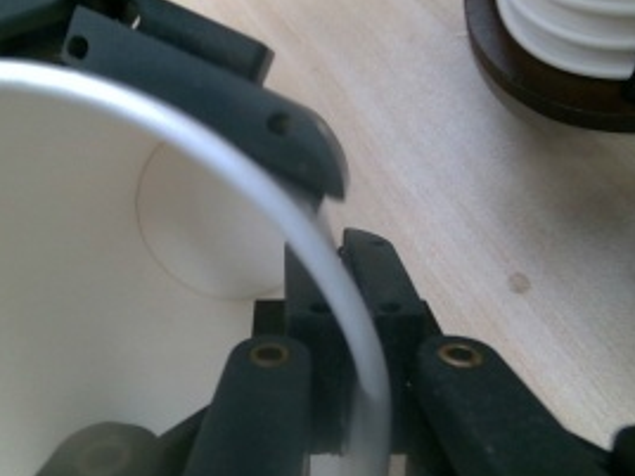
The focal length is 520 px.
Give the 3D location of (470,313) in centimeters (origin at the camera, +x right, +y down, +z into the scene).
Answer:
(4.6, 2.3, 15.8)

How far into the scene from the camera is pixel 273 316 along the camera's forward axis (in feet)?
0.286

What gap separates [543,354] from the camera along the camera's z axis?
0.148 meters

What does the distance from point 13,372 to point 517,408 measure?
113mm

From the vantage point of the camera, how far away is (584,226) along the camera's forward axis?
0.154 meters

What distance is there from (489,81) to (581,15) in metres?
0.044

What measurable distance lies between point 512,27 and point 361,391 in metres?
0.138

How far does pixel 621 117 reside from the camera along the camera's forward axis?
0.499 ft

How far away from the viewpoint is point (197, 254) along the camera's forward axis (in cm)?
16.7

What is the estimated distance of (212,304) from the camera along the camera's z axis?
0.170 m

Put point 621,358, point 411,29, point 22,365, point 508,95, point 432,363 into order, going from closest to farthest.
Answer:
point 432,363 < point 22,365 < point 621,358 < point 508,95 < point 411,29

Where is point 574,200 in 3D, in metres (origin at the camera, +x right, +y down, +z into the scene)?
(0.076, -0.011, 0.157)

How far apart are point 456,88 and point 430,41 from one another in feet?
0.076

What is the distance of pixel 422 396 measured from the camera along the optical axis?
0.068m

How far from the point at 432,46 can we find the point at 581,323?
0.352 feet

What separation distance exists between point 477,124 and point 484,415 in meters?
0.134

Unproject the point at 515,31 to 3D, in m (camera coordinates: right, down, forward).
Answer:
(0.062, -0.065, 0.165)

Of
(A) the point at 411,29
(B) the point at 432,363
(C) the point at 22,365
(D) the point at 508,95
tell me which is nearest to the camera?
(B) the point at 432,363

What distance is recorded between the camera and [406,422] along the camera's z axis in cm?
7.5

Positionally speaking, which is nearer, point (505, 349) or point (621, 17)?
point (621, 17)

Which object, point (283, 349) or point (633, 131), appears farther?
point (633, 131)

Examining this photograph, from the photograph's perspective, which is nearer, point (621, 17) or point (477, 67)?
point (621, 17)

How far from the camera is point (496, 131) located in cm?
17.2
